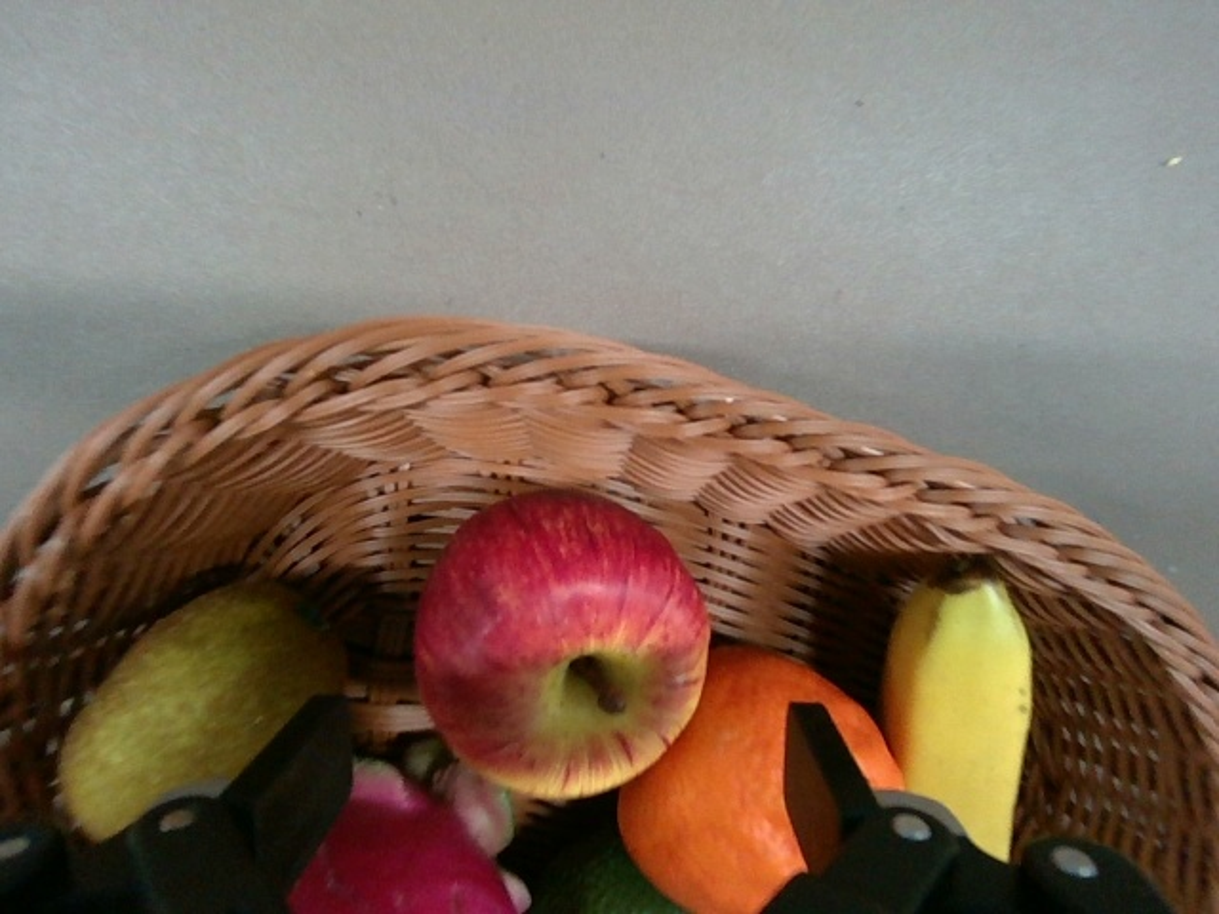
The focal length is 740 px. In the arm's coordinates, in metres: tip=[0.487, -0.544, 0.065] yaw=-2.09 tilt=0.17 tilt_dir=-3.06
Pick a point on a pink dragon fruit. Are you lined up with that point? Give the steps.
Pink dragon fruit: at (391, 855)
Spot straight below the gripper: (568, 739)
Offset right in the image ~ -0.042 m
Offset up in the image ~ -0.026 m
Image right, in the arm's axes = (cos(yaw), sin(yaw)) = (cos(-2.09), sin(-2.09)) = (-0.496, -0.868)
Image up, in the arm's axes = (-sin(yaw), cos(yaw)) = (0.868, -0.496)
Move = offset right * image right + offset up * image up = -0.042 * (-0.496, -0.868) + (-0.026) * (0.868, -0.496) = (-0.002, 0.049) m
Goal = tip + move = (0.487, -0.544) + (-0.002, 0.049) = (0.485, -0.495) m
Distance to move = sqrt((-0.002)**2 + 0.049**2) = 0.049 m
Lined up (within 0.02 m)? 0.049 >= 0.02, so no
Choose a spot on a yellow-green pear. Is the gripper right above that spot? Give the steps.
Yellow-green pear: at (191, 695)
Spot straight below the gripper: (568, 739)
Offset right in the image ~ -0.082 m
Offset up in the image ~ 0.014 m
Image right, in the arm's axes = (cos(yaw), sin(yaw)) = (cos(-2.09), sin(-2.09)) = (-0.496, -0.868)
Image up, in the arm's axes = (-sin(yaw), cos(yaw)) = (0.868, -0.496)
Move = offset right * image right + offset up * image up = -0.082 * (-0.496, -0.868) + 0.014 * (0.868, -0.496) = (0.053, 0.064) m
Goal = tip + move = (0.487, -0.544) + (0.053, 0.064) = (0.540, -0.480) m
Distance to move = sqrt(0.053**2 + 0.064**2) = 0.083 m
Lined up (within 0.02 m)? 0.083 >= 0.02, so no
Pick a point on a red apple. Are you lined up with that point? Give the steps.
Red apple: at (562, 640)
Spot straight below the gripper: (568, 739)
Offset right in the image ~ 0.000 m
Offset up in the image ~ 0.026 m
Image right, in the arm's axes = (cos(yaw), sin(yaw)) = (cos(-2.09), sin(-2.09)) = (-0.496, -0.868)
Image up, in the arm's axes = (-sin(yaw), cos(yaw)) = (0.868, -0.496)
Move = offset right * image right + offset up * image up = 0.000 * (-0.496, -0.868) + 0.026 * (0.868, -0.496) = (0.023, -0.013) m
Goal = tip + move = (0.487, -0.544) + (0.023, -0.013) = (0.510, -0.557) m
Distance to move = sqrt(0.023**2 + (-0.013)**2) = 0.026 m
Lined up (within 0.02 m)? 0.026 >= 0.02, so no
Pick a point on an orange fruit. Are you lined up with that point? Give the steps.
Orange fruit: at (736, 800)
Spot straight below the gripper: (568, 739)
Offset right in the image ~ 0.039 m
Offset up in the image ~ -0.020 m
Image right, in the arm's axes = (cos(yaw), sin(yaw)) = (cos(-2.09), sin(-2.09)) = (-0.496, -0.868)
Image up, in the arm's axes = (-sin(yaw), cos(yaw)) = (0.868, -0.496)
Move = offset right * image right + offset up * image up = 0.039 * (-0.496, -0.868) + (-0.020) * (0.868, -0.496) = (-0.037, -0.024) m
Goal = tip + move = (0.487, -0.544) + (-0.037, -0.024) = (0.450, -0.568) m
Distance to move = sqrt((-0.037)**2 + (-0.024)**2) = 0.044 m
Lined up (within 0.02 m)? 0.044 >= 0.02, so no
